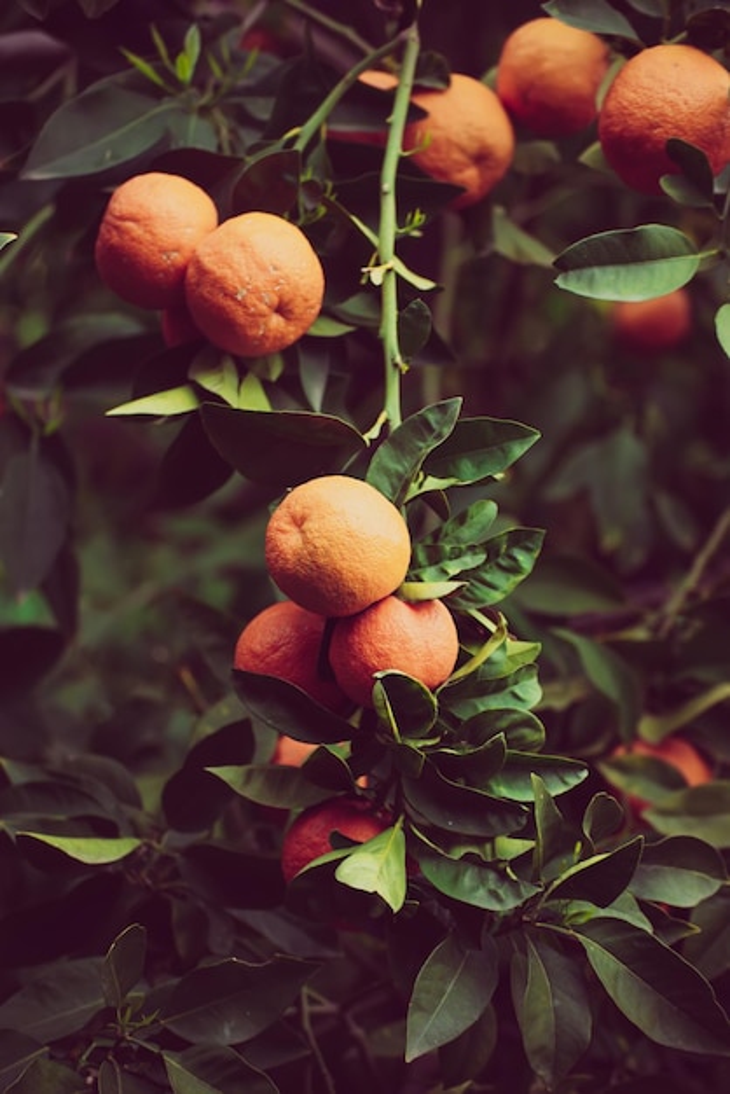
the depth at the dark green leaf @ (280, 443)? Around 92.9 centimetres
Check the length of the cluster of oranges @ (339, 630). Around 17.6 centimetres
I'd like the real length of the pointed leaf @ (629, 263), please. Around 7.3 centimetres
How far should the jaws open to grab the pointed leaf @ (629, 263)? Around 3.6 centimetres
